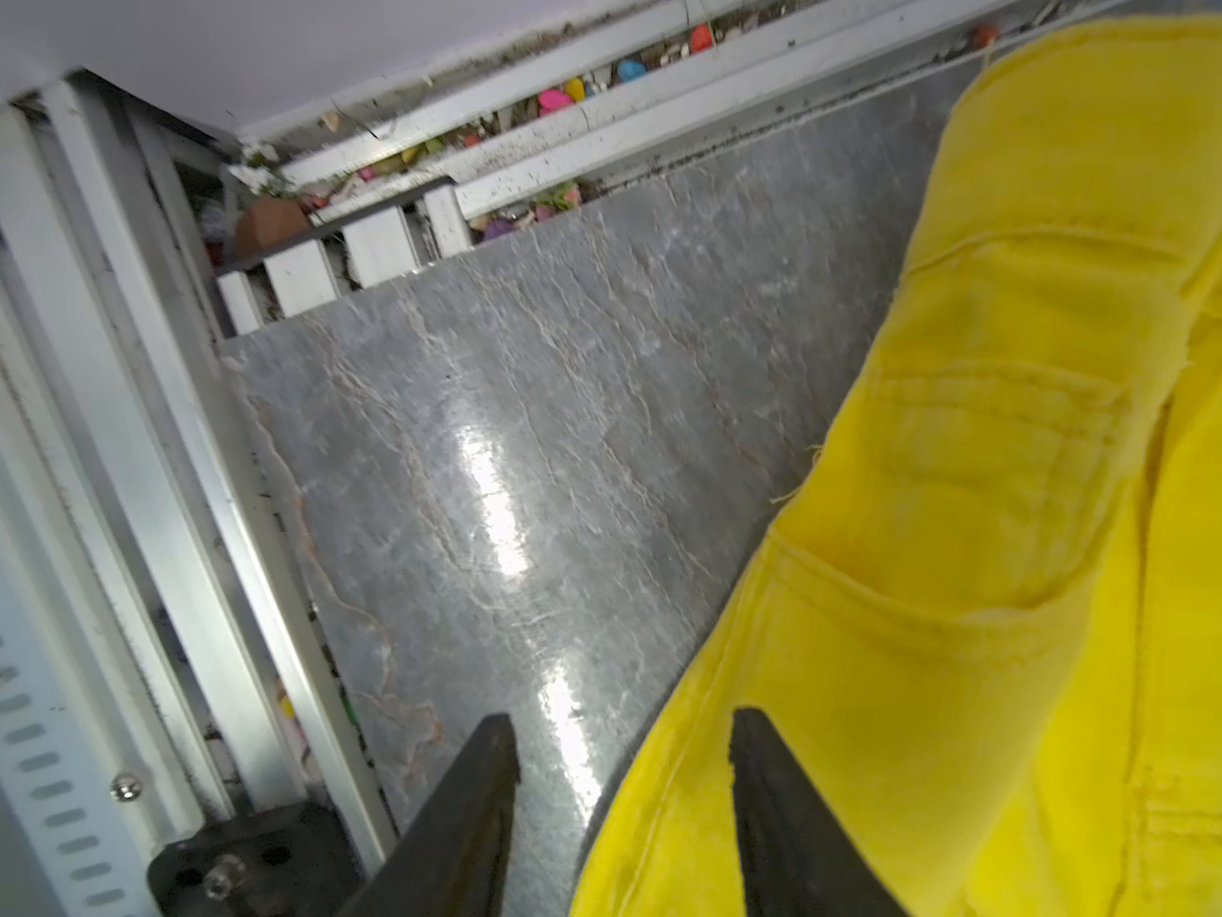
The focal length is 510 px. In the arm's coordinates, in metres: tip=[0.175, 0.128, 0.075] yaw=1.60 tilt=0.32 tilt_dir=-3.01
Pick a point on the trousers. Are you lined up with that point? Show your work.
Trousers: at (1022, 475)
Spot straight below the gripper: (615, 589)
Offset right in the image ≈ 0.076 m
Offset up in the image ≈ 0.045 m
Image right, in the arm's axes = (cos(yaw), sin(yaw)) = (cos(1.60), sin(1.60)) = (-0.029, 1.000)
Image up, in the arm's axes = (-sin(yaw), cos(yaw)) = (-1.000, -0.029)
Move = offset right × image right + offset up × image up = 0.076 × (-0.029, 1.000) + 0.045 × (-1.000, -0.029) = (-0.047, 0.075) m
New position = tip + move = (0.175, 0.128) + (-0.047, 0.075) = (0.128, 0.203) m
Distance to move = √((-0.047)² + 0.075²) = 0.089 m
Lined up (within 0.02 m)? 0.089 ≥ 0.02, so no
